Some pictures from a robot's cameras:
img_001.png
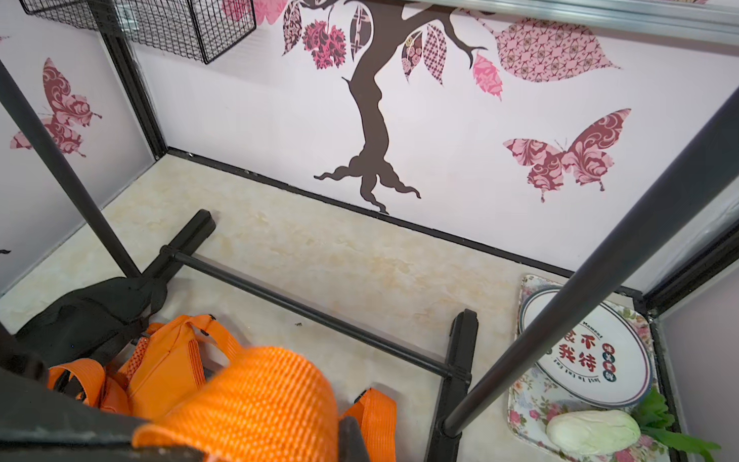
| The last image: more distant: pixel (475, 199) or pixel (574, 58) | Pixel (475, 199) |
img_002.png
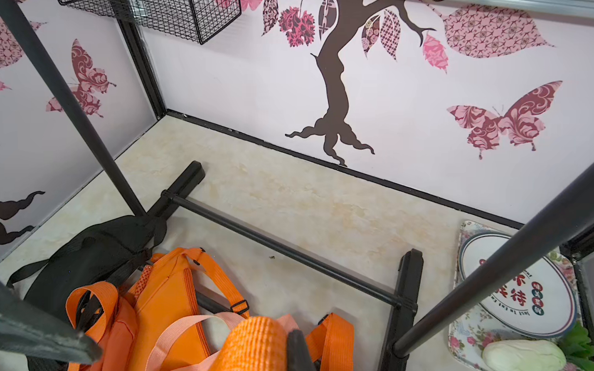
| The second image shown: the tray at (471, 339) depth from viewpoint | 20.4 in |
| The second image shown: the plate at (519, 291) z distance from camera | 22.6 in |
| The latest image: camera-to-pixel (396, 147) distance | 28.2 in |
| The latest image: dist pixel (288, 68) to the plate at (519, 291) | 26.3 in |
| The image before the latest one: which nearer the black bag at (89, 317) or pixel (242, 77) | The black bag at (89, 317) |
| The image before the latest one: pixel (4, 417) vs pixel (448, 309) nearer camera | Pixel (4, 417) |
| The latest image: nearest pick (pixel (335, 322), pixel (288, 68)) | Pixel (335, 322) |
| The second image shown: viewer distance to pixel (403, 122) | 26.3 in |
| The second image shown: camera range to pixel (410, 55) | 22.6 in |
